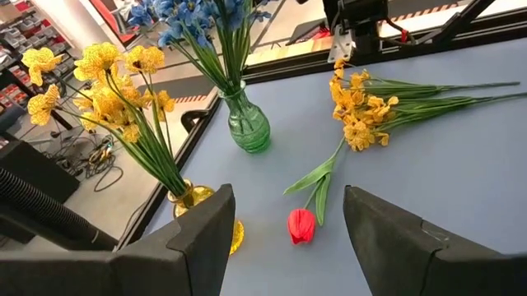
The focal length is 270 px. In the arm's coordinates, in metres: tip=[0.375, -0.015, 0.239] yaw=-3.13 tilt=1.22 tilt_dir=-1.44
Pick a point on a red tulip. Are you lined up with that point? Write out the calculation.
Red tulip: at (300, 220)
Where the gripper would land, going straight down: below the picture
Offset right in the picture ≈ -0.034 m
Offset up in the picture ≈ 0.128 m
Picture right, in the arm's axes = (cos(yaw), sin(yaw)) = (cos(-3.13), sin(-3.13)) = (-1.000, -0.012)
Picture up, in the arm's axes = (-sin(yaw), cos(yaw)) = (0.012, -1.000)
Move = offset right × picture right + offset up × picture up = -0.034 × (-1.000, -0.012) + 0.128 × (0.012, -1.000) = (0.036, -0.128) m
Target = tip + move = (0.375, -0.015) + (0.036, -0.128) = (0.411, -0.143) m
Distance to move = √(0.036² + (-0.128)²) = 0.133 m
Lined up (within 0.02 m)? 0.133 ≥ 0.02, so no
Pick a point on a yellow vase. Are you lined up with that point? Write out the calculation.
Yellow vase: at (196, 193)
Where the gripper would land, going straight down: below the picture
Offset right in the picture ≈ -0.146 m
Offset up in the picture ≈ 0.145 m
Picture right, in the arm's axes = (cos(yaw), sin(yaw)) = (cos(-3.13), sin(-3.13)) = (-1.000, -0.012)
Picture up, in the arm's axes = (-sin(yaw), cos(yaw)) = (0.012, -1.000)
Move = offset right × picture right + offset up × picture up = -0.146 × (-1.000, -0.012) + 0.145 × (0.012, -1.000) = (0.148, -0.143) m
Target = tip + move = (0.375, -0.015) + (0.148, -0.143) = (0.523, -0.158) m
Distance to move = √(0.148² + (-0.143)²) = 0.206 m
Lined up (within 0.02 m)? 0.206 ≥ 0.02, so no
